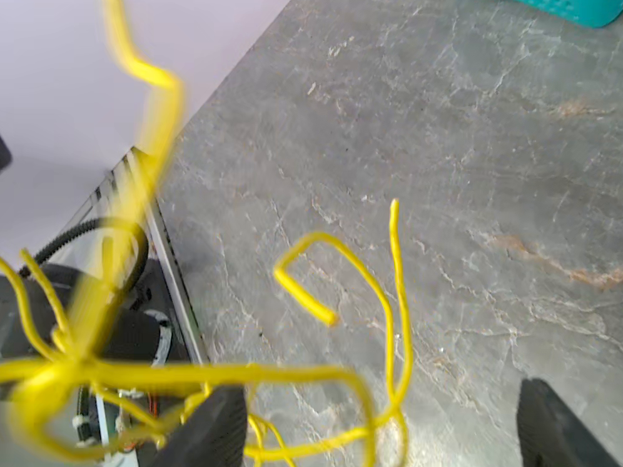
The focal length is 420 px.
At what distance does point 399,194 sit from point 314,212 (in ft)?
0.286

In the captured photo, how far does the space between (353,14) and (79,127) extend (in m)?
0.399

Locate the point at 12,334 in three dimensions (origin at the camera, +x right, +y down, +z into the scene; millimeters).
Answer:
(-207, 62, 353)

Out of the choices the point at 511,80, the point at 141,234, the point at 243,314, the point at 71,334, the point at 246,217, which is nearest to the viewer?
the point at 511,80

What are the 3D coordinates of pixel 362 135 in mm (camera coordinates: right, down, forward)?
(49, -86, 384)

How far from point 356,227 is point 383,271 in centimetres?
4.7

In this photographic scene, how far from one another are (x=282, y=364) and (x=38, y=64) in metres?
0.454

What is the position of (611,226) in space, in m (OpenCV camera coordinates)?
(0.181, -0.003, 0.231)

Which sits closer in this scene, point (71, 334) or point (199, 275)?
point (71, 334)

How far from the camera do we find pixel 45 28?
0.516 m

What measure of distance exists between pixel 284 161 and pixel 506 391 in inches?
11.31

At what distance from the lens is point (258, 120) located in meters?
0.498

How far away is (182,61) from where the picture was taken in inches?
23.26

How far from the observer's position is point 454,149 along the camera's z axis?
316 mm

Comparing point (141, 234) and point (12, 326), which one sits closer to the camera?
point (12, 326)

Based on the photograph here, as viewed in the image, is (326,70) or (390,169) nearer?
(390,169)

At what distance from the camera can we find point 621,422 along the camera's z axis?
0.208m

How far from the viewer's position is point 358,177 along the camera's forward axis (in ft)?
1.219

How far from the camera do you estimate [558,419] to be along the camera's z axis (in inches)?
2.90

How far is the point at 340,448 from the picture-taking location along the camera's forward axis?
30.7 cm

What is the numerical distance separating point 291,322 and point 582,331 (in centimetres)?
21.8

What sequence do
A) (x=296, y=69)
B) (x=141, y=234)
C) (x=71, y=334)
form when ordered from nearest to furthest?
(x=71, y=334), (x=296, y=69), (x=141, y=234)

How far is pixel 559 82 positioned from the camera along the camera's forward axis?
27.5 cm
